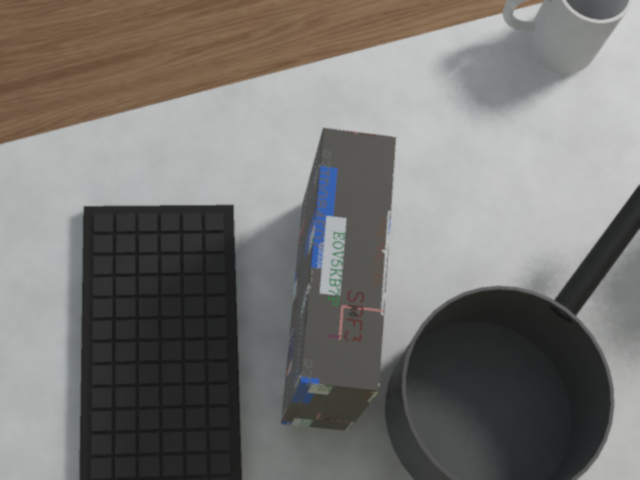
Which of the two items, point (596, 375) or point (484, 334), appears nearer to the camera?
point (596, 375)

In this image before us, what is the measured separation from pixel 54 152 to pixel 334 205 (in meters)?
0.300

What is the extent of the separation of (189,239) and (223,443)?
0.584ft

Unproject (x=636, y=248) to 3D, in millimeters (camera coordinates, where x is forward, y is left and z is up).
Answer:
(1058, -290, -8)

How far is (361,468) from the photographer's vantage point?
0.964 m

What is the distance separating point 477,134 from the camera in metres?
1.078

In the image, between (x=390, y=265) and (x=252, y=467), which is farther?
(x=390, y=265)

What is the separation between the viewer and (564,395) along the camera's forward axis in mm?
1000

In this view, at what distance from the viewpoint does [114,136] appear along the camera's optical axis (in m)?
1.037

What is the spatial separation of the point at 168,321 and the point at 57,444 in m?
0.134

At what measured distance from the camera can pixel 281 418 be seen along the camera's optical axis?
969mm

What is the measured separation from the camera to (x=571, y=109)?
3.604ft

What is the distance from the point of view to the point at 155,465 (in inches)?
36.57

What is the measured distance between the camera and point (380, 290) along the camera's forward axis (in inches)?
33.27

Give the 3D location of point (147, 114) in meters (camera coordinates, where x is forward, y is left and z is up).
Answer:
(1.047, 0.157, 0.114)

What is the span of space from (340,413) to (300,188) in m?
0.230

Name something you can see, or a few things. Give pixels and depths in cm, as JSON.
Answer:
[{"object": "box", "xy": [340, 281], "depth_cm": 84.4}]
